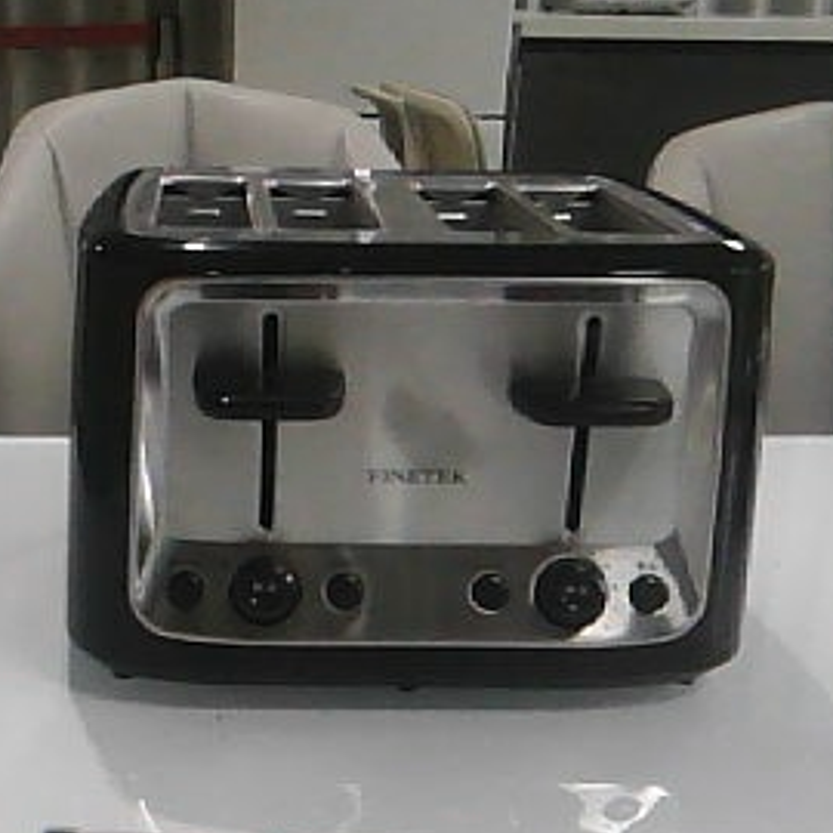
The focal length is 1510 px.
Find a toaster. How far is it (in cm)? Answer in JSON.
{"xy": [418, 421], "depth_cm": 54.7}
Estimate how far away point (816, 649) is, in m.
0.639
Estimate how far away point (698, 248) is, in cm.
53.4
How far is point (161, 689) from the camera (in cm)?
59.4
